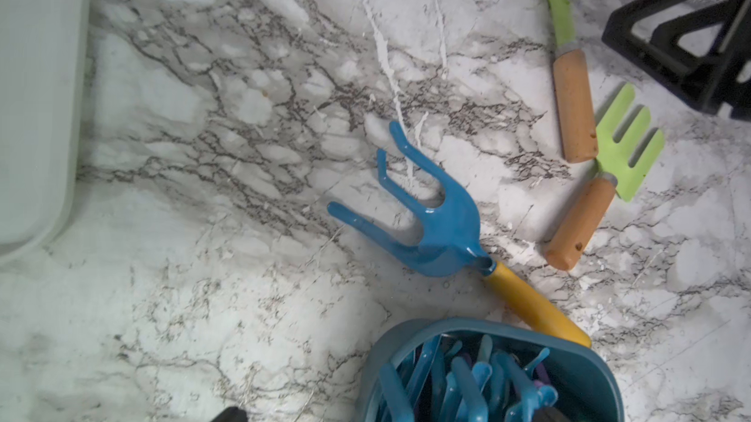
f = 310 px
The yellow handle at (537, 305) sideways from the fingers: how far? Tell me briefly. Close to 109 mm to the right.
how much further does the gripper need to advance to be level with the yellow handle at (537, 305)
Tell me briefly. Approximately 115 mm.
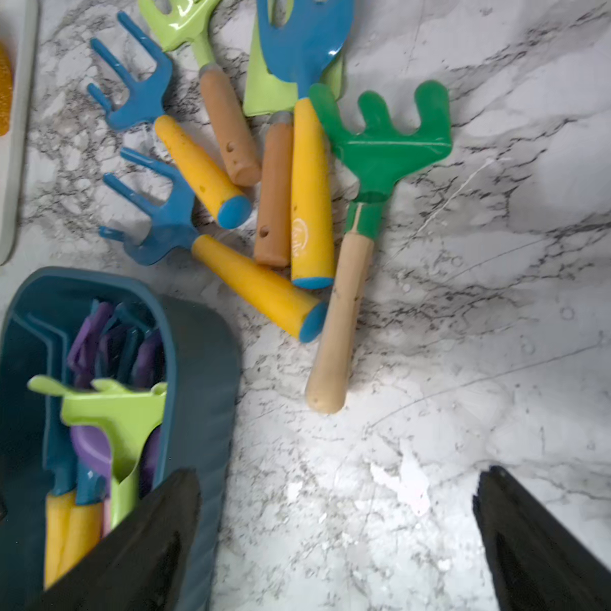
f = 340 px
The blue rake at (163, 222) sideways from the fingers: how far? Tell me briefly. Close to 135 mm to the left.
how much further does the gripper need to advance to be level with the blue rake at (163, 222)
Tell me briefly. Approximately 194 mm.
